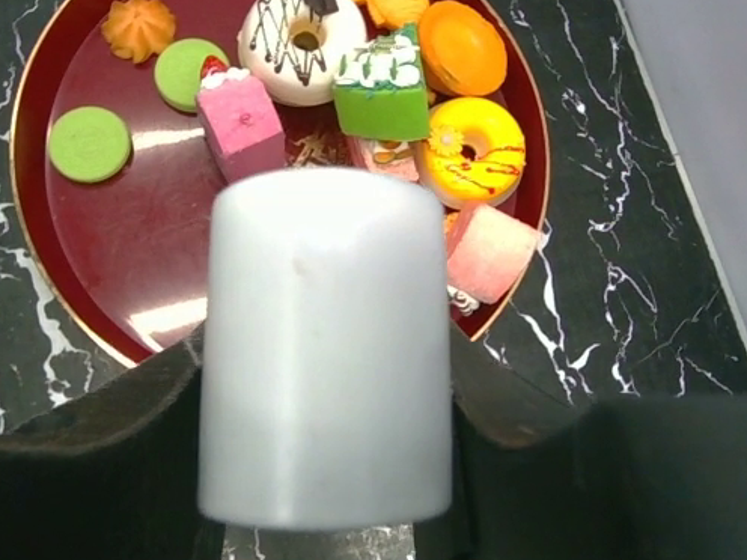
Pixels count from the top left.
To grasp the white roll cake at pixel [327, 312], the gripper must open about 1.5 inches.
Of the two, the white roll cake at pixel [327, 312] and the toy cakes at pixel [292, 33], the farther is the toy cakes.
